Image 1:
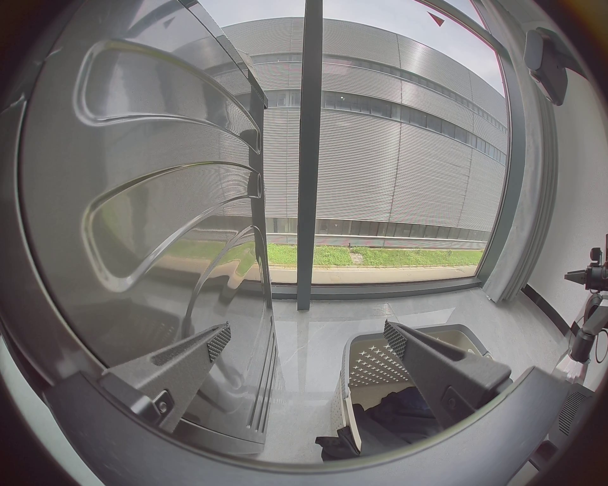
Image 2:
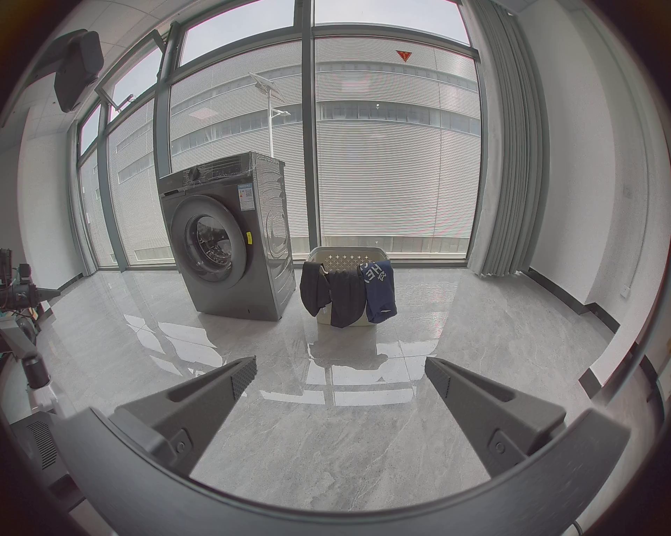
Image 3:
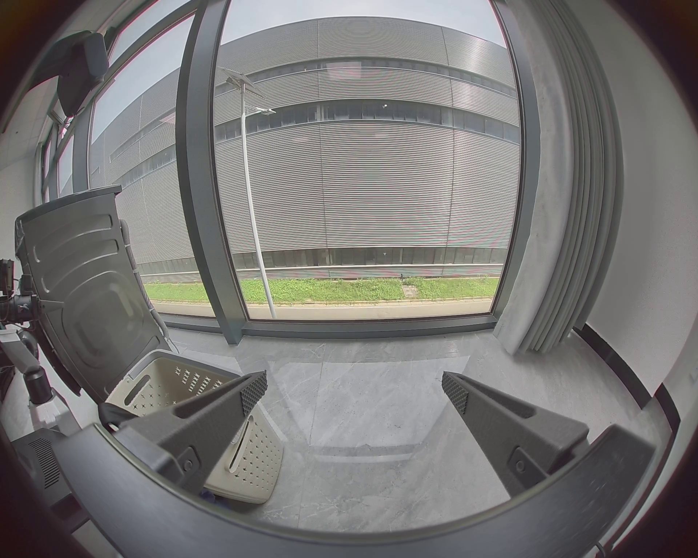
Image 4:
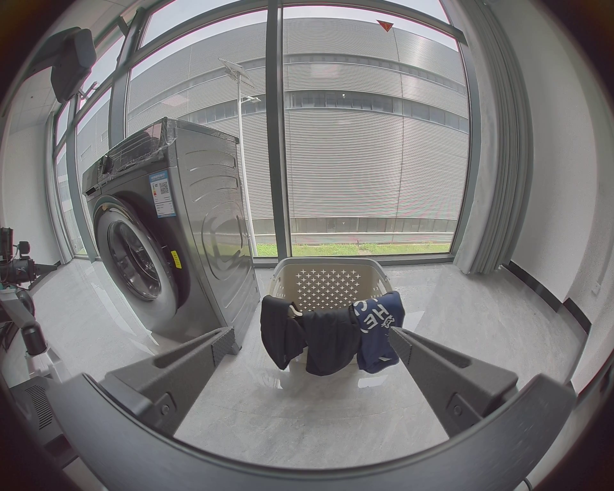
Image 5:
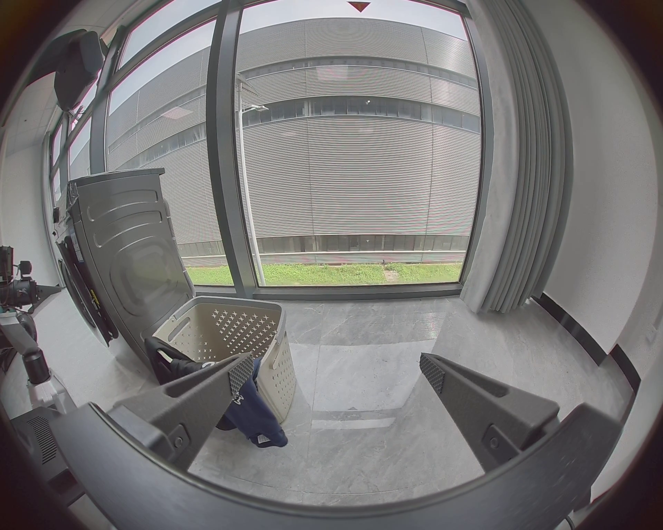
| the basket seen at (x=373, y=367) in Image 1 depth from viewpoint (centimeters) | 38.5 |
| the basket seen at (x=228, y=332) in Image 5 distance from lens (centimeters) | 59.6 |
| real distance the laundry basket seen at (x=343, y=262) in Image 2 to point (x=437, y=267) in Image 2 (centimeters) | 102.7 |
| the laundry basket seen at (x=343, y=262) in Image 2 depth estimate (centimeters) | 102.4 |
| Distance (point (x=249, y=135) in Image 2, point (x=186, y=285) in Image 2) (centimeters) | 122.0 |
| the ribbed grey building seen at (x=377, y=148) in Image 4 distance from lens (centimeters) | 94.2 |
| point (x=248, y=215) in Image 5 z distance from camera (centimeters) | 98.3 |
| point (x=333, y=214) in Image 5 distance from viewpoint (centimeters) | 97.7 |
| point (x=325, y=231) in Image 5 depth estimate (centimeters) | 102.2 |
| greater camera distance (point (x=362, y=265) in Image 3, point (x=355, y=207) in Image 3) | point (x=362, y=265) in Image 3 |
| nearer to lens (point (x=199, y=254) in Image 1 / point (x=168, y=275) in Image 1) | point (x=168, y=275) in Image 1 |
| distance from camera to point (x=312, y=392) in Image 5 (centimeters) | 57.6 |
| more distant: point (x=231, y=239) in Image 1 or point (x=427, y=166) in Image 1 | point (x=427, y=166) in Image 1 |
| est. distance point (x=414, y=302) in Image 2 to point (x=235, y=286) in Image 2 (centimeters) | 103.5 |
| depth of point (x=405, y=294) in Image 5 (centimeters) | 108.7 |
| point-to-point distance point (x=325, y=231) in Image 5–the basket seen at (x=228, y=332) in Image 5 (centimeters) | 70.7 |
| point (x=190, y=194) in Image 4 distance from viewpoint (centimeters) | 36.6 |
